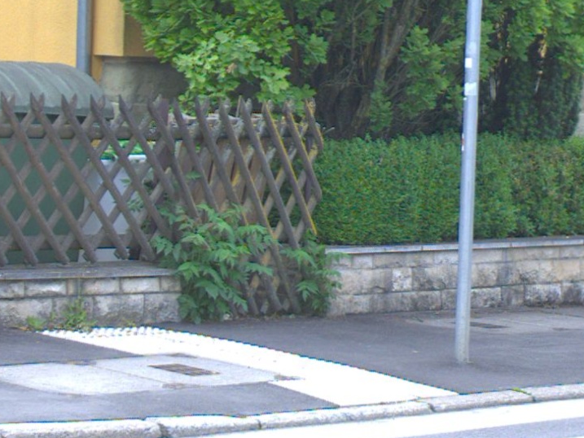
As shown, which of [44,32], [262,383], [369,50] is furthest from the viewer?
[44,32]

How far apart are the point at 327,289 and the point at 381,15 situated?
1824 mm

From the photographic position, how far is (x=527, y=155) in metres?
18.5

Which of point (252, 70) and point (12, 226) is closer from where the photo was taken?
point (12, 226)

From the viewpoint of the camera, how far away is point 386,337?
16110mm

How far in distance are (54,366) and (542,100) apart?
599cm

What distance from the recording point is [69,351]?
47.8 feet

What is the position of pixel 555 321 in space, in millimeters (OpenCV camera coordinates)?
(1683, 648, 17931)

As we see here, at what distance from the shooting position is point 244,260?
1580 centimetres

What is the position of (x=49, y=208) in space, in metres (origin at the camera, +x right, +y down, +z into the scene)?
(-1.35, -0.06, 15.54)

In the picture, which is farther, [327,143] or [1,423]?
[327,143]

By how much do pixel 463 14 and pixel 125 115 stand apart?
3428mm

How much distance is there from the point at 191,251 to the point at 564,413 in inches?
105

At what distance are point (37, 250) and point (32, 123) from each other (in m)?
0.69

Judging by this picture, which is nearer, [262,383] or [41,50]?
[262,383]

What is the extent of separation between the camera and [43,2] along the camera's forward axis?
62.8ft

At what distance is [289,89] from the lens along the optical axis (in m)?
16.9

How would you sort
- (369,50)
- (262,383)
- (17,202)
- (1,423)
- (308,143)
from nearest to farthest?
(1,423) < (262,383) < (17,202) < (308,143) < (369,50)

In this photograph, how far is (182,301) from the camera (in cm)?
1571

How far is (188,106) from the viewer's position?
1841 cm

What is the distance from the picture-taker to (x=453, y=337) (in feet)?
53.5

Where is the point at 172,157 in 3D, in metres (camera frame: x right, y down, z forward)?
(-0.68, -0.34, 15.79)

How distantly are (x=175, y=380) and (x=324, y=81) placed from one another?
440cm
